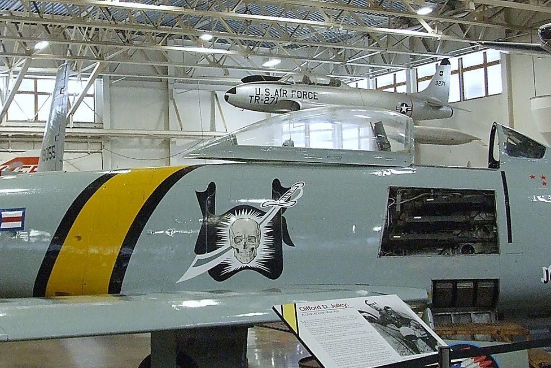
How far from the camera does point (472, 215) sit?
6.23 meters

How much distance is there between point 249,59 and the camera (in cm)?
3197

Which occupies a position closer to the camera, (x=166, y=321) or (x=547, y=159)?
(x=166, y=321)

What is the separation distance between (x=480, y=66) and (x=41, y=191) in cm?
2465

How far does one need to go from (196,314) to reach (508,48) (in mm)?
12831

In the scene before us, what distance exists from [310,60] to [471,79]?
6426mm

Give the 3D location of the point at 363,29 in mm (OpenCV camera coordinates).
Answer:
(2568, -4596, 21793)

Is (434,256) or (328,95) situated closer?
(434,256)

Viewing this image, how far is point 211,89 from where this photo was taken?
105ft

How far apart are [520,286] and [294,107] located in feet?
51.7

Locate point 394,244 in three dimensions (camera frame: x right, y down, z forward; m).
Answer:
(0.96, 0.50, 6.04)

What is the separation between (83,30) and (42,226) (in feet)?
64.2

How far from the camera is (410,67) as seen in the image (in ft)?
102

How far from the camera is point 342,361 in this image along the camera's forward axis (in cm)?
349

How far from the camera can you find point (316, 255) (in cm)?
593

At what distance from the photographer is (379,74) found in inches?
1277

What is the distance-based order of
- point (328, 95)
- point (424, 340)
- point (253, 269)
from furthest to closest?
point (328, 95) > point (253, 269) > point (424, 340)

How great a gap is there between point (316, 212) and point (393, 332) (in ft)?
7.26

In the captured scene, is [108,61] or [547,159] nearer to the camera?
[547,159]

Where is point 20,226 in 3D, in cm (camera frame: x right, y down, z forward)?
(-227, 38, 615)

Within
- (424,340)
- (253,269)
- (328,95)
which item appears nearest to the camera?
(424,340)

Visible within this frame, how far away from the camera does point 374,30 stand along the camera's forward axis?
21.8 m

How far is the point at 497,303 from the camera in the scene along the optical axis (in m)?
6.23
